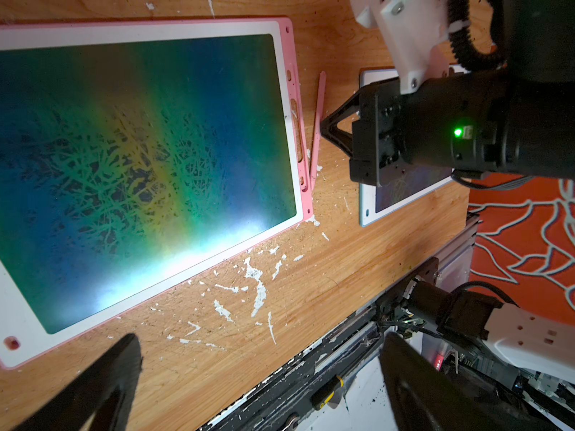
### whats the distance gripper tips -> the pink stylus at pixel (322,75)
In centimetres, please. Leave out the unit.
25.5

